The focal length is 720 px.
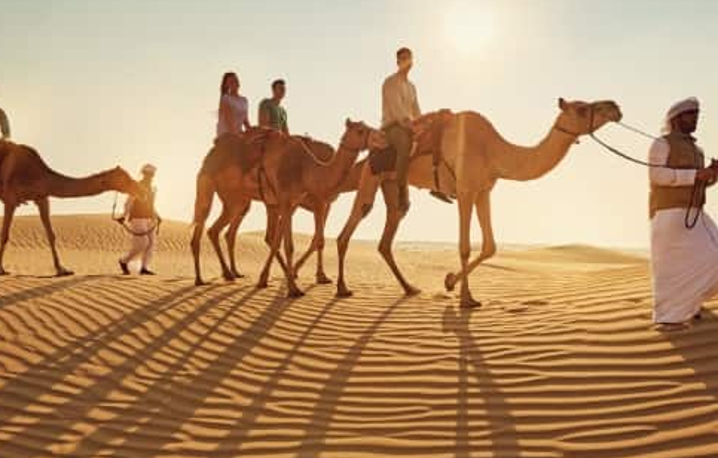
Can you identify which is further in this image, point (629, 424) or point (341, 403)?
point (341, 403)

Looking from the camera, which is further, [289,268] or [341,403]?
[289,268]

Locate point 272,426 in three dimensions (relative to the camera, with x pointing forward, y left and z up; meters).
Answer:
(5.31, 0.63, -1.45)

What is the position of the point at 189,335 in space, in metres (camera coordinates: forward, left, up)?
(7.72, 1.79, -1.13)

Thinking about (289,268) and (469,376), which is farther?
(289,268)

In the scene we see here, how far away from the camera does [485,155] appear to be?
357 inches

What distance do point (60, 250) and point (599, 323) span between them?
89.8 ft

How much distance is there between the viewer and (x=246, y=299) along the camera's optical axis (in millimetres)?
9888

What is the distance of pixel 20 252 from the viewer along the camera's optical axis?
28.4 meters

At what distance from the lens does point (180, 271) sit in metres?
22.6

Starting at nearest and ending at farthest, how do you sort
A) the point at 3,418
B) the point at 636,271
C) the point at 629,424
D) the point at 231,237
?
the point at 629,424 < the point at 3,418 < the point at 636,271 < the point at 231,237

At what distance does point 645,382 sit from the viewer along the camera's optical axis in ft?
16.7

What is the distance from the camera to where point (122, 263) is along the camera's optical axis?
14.9 metres

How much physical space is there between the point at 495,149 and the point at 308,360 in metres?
3.80

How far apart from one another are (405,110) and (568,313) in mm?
3466

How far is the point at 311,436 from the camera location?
5.06 meters

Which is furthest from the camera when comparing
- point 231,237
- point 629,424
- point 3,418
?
point 231,237

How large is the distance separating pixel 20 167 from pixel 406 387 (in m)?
8.86

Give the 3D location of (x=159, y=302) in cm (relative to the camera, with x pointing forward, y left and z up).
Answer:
(930, 253, -94)

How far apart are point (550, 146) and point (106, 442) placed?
5.85 meters

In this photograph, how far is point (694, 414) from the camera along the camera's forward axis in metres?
4.49

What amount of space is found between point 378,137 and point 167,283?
4220 mm

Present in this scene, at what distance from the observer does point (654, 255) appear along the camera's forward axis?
6326mm
